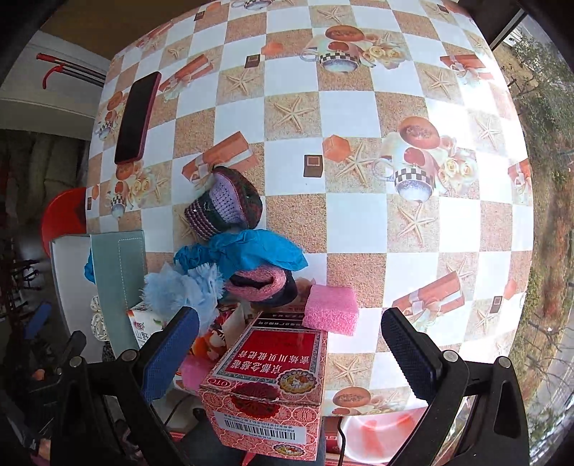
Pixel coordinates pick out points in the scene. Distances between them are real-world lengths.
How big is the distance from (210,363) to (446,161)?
1.129ft

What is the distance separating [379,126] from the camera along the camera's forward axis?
0.205 m

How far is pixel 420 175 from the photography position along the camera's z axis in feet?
0.669

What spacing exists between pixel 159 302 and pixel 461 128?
413 mm

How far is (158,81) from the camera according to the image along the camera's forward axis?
0.238 metres

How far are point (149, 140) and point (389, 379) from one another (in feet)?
1.590

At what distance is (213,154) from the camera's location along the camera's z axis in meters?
0.242

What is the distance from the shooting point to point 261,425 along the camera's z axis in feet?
0.341

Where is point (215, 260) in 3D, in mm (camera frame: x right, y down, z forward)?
(-74, 16, 213)

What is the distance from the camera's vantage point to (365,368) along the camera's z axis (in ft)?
0.794

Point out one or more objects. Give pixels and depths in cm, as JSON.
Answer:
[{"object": "teal cloth", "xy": [251, 251], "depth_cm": 18.4}, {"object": "red medicine box", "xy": [273, 380], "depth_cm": 12.0}, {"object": "purple crocheted shoe", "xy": [226, 206], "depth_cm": 20.4}, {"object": "pink-rimmed knit shoe", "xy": [262, 287], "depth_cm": 19.6}, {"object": "pink sponge", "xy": [332, 310], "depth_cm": 17.3}]

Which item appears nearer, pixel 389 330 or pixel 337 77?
pixel 389 330

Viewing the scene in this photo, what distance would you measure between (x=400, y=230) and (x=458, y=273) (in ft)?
0.321

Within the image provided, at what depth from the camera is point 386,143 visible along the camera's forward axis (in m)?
0.206

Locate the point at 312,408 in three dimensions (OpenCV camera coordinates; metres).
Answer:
(0.013, 0.090, 0.097)

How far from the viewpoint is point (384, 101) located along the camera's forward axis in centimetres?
19.9

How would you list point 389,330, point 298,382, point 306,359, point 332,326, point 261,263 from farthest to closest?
1. point 261,263
2. point 332,326
3. point 306,359
4. point 298,382
5. point 389,330

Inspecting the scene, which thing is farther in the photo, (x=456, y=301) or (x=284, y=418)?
(x=456, y=301)
